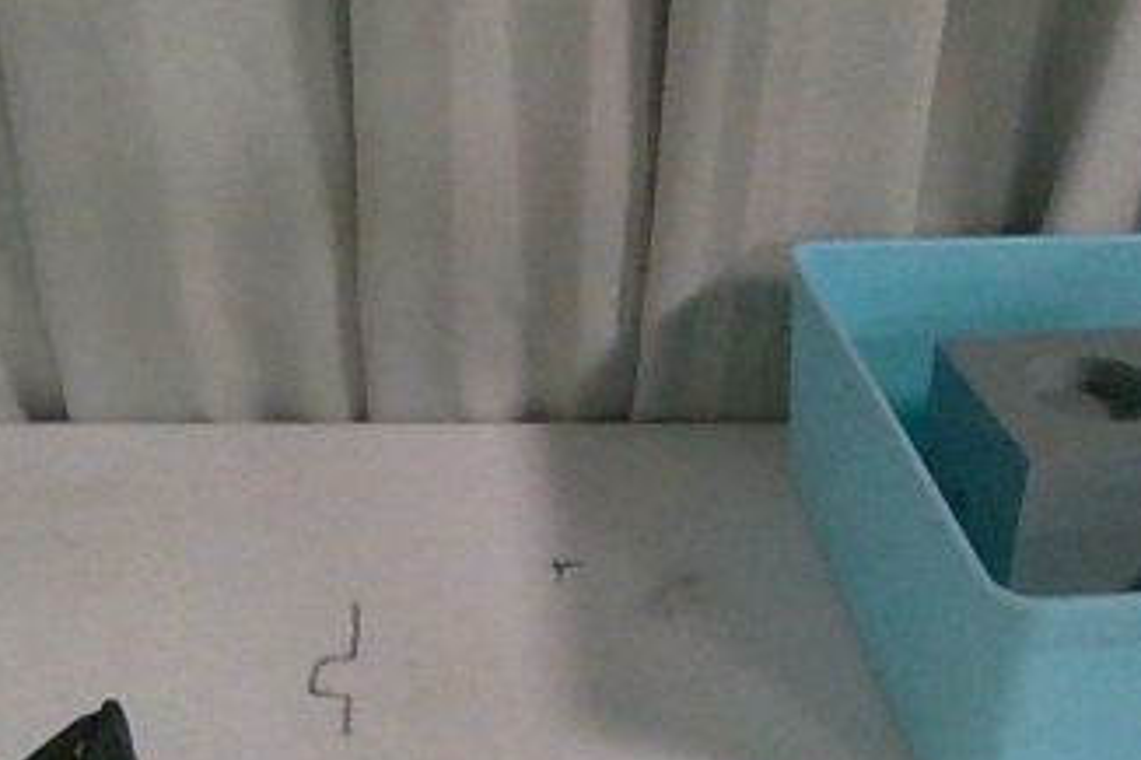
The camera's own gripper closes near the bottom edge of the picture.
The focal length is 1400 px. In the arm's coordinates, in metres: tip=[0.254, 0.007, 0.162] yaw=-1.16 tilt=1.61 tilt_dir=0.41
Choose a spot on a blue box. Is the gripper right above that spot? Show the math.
Blue box: pixel (1065, 712)
Going straight down, the gripper lands: below the picture
Offset right in the picture ≈ 0.144 m
Offset up in the picture ≈ 0.232 m
Picture right, in the arm's axes = (cos(yaw), sin(yaw)) = (cos(-1.16), sin(-1.16)) = (0.399, -0.917)
Picture up, in the arm's axes = (-sin(yaw), cos(yaw)) = (0.917, 0.399)
Move = offset right · picture right + offset up · picture up = 0.144 · (0.399, -0.917) + 0.232 · (0.917, 0.399) = (0.270, -0.039) m
New position = tip + move = (0.254, 0.007) + (0.270, -0.039) = (0.524, -0.032) m
Distance to move = √(0.270² + (-0.039)²) = 0.273 m
Lined up (within 0.02 m)? 0.273 ≥ 0.02, so no
